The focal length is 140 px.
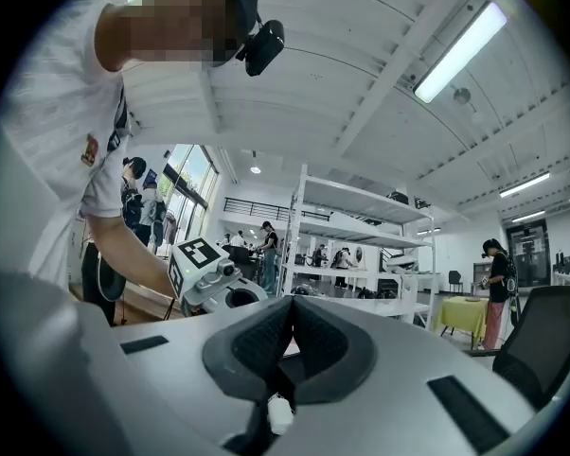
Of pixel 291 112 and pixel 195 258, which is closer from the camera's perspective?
pixel 195 258

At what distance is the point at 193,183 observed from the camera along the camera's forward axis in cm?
464.6

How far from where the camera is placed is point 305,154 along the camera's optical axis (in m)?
1.94

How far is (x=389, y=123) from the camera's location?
1313mm

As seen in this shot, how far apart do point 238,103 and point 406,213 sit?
2.70 m

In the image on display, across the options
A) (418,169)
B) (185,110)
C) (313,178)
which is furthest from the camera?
(418,169)

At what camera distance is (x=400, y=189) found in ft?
7.00

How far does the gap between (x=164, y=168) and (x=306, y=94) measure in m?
3.76

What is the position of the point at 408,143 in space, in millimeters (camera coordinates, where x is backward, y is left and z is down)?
(-1482, -1819, -1255)

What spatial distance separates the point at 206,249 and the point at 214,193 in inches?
265.44

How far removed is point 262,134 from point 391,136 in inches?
74.52

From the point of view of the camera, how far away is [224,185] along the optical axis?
264.79 inches

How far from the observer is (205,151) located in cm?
483.0

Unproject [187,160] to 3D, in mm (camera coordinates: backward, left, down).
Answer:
(-3965, 3278, -2214)

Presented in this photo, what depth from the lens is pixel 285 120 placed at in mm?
1697

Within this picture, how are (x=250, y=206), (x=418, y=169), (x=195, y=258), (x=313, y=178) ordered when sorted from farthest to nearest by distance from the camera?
1. (x=250, y=206)
2. (x=418, y=169)
3. (x=313, y=178)
4. (x=195, y=258)

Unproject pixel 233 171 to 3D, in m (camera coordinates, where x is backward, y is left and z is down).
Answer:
(-6.334, 2.477, -2.666)

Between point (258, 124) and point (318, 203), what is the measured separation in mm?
1486

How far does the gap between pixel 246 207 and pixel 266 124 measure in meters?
5.75

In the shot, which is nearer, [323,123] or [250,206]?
[323,123]

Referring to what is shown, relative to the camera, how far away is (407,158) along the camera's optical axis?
176.0 centimetres

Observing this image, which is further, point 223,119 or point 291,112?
point 223,119

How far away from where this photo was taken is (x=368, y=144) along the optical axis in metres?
1.77
